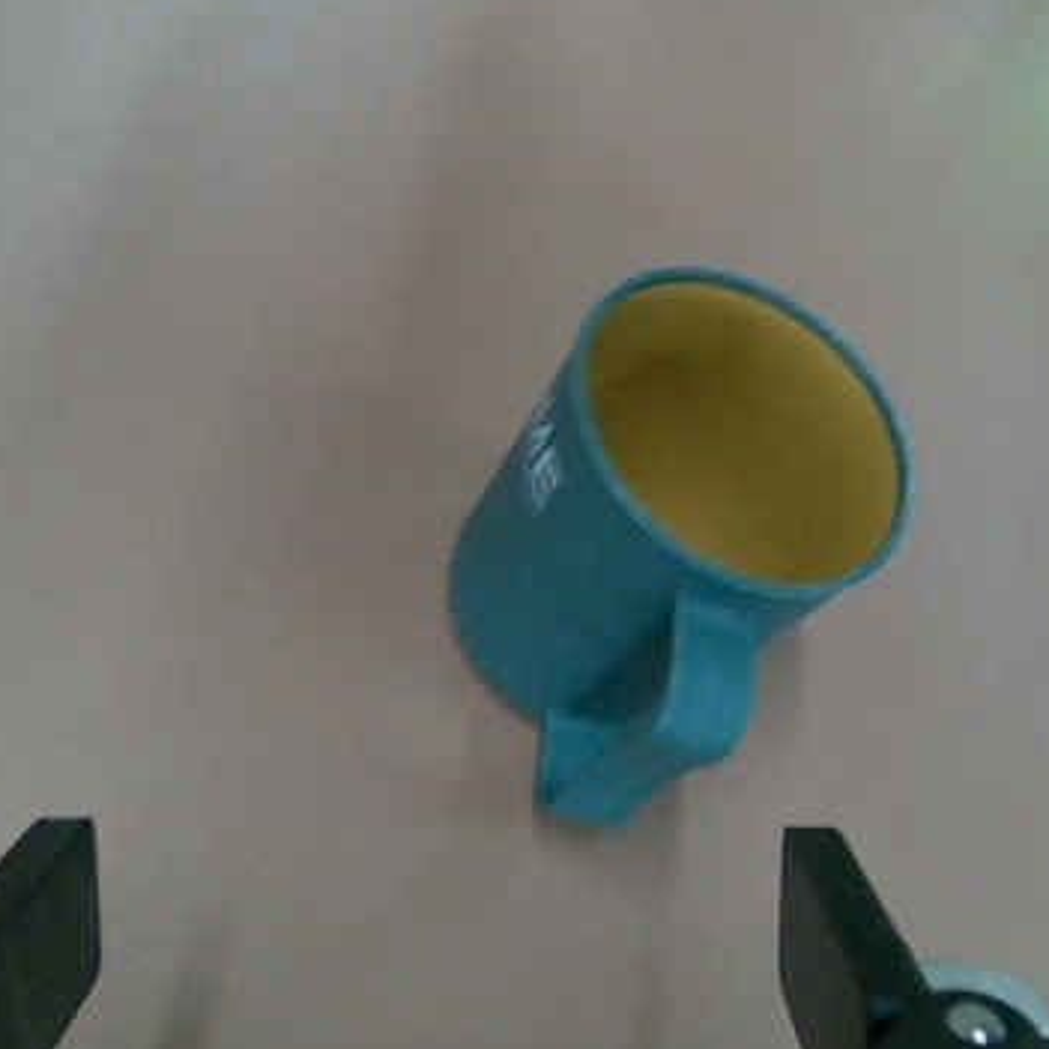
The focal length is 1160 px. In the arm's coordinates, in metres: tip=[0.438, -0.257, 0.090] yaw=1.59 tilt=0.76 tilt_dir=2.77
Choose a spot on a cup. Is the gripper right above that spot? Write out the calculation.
Cup: pixel (703, 479)
Where the gripper would land: (308, 965)
Gap right in the picture ~ 0.086 m
Gap up in the picture ~ 0.114 m
Picture right, in the arm's axes = (cos(yaw), sin(yaw)) = (cos(1.59), sin(1.59)) = (-0.019, 1.000)
Picture up, in the arm's axes = (-sin(yaw), cos(yaw)) = (-1.000, -0.019)
Move = gap right * picture right + gap up * picture up = 0.086 * (-0.019, 1.000) + 0.114 * (-1.000, -0.019) = (-0.116, 0.084) m
Goal = tip + move = (0.438, -0.257) + (-0.116, 0.084) = (0.322, -0.173) m
Distance to move = sqrt((-0.116)**2 + 0.084**2) = 0.143 m
Lined up (within 0.02 m)? 0.143 >= 0.02, so no
